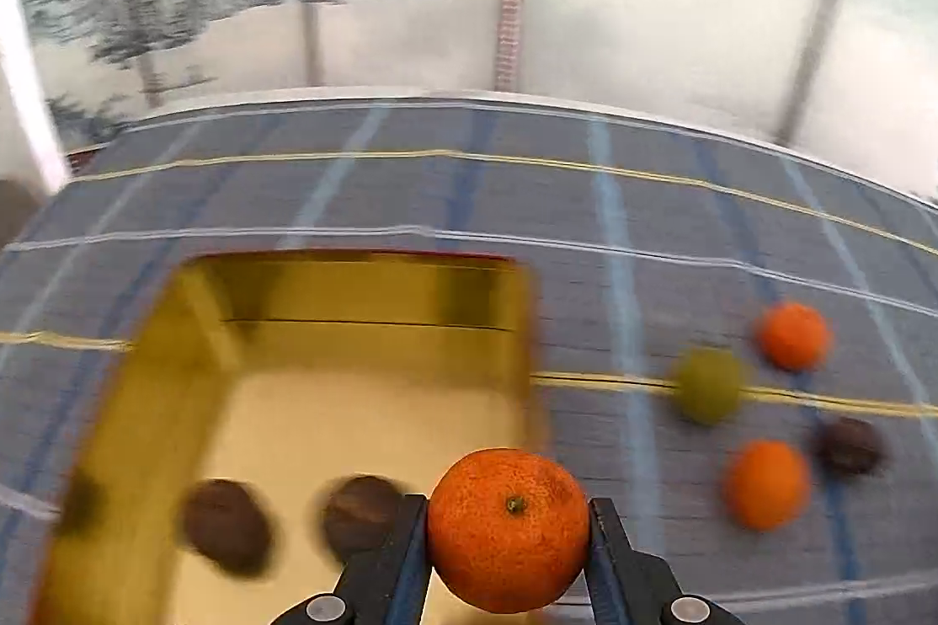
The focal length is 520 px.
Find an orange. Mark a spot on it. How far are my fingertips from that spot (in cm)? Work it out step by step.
Where the fingertips would meet: at (503, 510), depth ≈ 13.1 cm
Orange: at (504, 514), depth ≈ 10.3 cm
Forward = object depth − fingertip depth = 10.3 − 13.1 = -2.8 cm
Right of the fingertips ≈ 0.0 cm
Down from the fingertips ≈ -0.7 cm
Total distance = √(forward² + right² + down²) = √((-2.8)² + 0.0² + (-0.7)²) = 2.9 cm
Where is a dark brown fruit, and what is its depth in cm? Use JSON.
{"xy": [224, 521], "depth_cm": 16.8}
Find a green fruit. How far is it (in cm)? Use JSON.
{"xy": [711, 377], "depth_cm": 21.8}
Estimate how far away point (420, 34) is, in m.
0.77
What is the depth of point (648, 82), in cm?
72.3
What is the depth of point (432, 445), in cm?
22.2
